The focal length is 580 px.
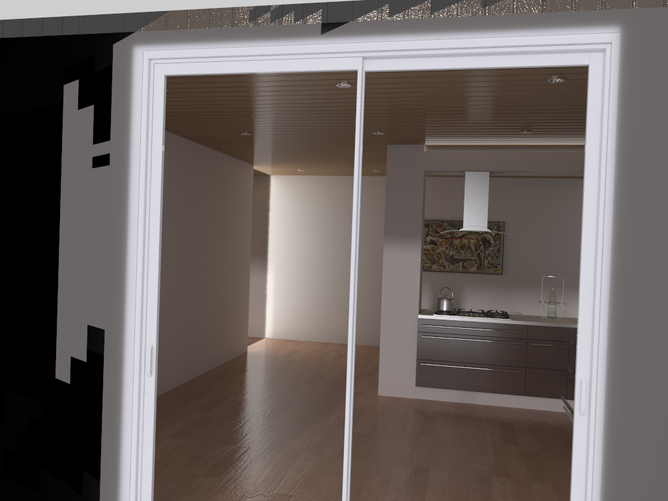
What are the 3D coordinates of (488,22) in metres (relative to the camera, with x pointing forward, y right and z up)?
(2.64, 0.71, 1.04)

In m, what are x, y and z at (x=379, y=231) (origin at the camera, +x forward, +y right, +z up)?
(9.18, 0.73, 0.31)

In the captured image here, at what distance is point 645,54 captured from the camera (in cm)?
251

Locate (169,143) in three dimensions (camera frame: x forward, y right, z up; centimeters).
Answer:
(594, -169, 110)

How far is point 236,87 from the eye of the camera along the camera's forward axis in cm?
406

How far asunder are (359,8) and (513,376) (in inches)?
169

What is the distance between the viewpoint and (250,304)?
9.66m

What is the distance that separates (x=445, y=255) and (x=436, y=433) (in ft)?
14.0

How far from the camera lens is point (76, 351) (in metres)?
3.11

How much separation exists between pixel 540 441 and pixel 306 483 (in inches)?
86.4

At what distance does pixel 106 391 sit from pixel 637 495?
2.62 meters

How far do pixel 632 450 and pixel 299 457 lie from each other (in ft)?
8.26

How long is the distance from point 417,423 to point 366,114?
2811 millimetres

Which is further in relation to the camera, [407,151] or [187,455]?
[407,151]

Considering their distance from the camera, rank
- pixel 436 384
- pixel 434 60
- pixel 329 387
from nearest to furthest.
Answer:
pixel 434 60, pixel 436 384, pixel 329 387

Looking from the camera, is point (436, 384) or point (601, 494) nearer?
point (601, 494)

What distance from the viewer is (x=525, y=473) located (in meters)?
4.22

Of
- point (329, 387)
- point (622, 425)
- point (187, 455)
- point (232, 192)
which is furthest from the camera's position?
point (232, 192)

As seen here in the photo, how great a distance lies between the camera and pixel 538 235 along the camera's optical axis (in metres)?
8.67

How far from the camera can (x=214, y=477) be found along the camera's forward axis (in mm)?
3961

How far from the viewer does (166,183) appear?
232 inches

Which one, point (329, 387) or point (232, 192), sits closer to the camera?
point (329, 387)

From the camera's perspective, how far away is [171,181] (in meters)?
6.02
